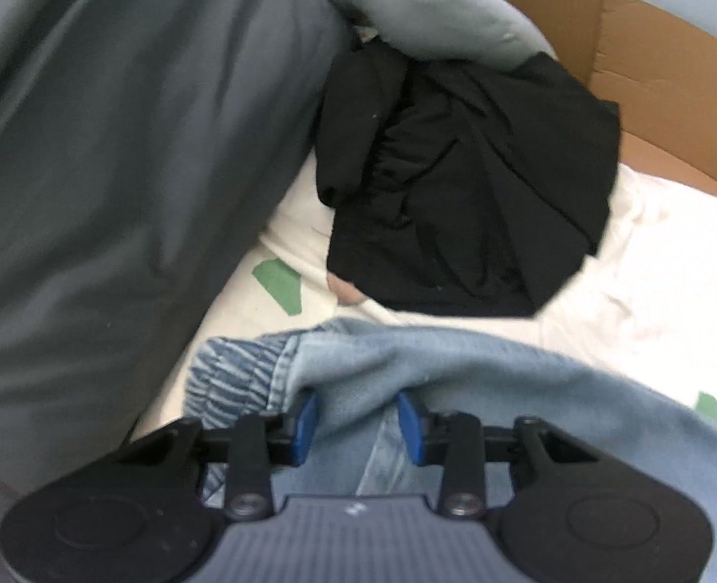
How far off is the surface at [359, 257] from whoever took this picture in inches? Return JSON.
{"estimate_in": 9.6}
depth from camera for the surface at [139, 179]
Measure in inches. Return JSON.
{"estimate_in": 7.4}
Checking: how far is the surface at [139, 179] from the surface at [459, 344] in inches? Return JSON.
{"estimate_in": 7.9}
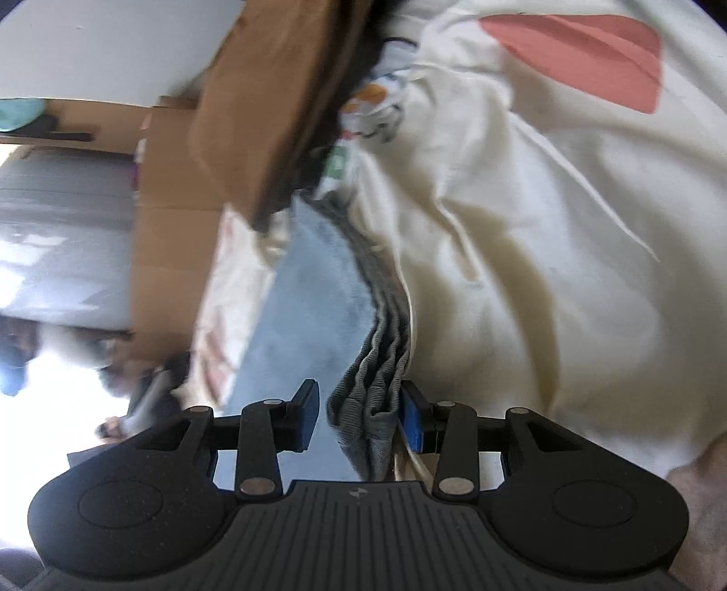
How far off is the surface at [70, 245] from whoever took this picture in inches? Return JSON.
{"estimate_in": 25.0}
depth from camera for the surface at [436, 525]
Measure in inches. Return JSON.
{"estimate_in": 1.9}
Checking: how far is the surface at [434, 235] from the surface at [517, 131] in inches? Return JSON.
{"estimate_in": 2.6}
